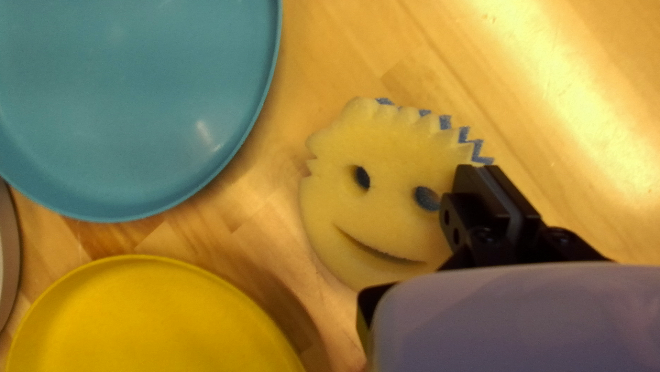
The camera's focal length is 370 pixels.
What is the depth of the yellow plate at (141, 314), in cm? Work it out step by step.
Real span ≈ 17.8 cm
Edge pixels: (27, 313), (265, 313)
Span in the image = 265 − 27 = 238 px
Depth = focal length × real span ÷ span in the image = 370 × 17.8 ÷ 238 = 27.7 cm
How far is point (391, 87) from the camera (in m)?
0.230
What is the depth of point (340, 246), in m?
0.198
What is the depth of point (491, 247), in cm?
10.8
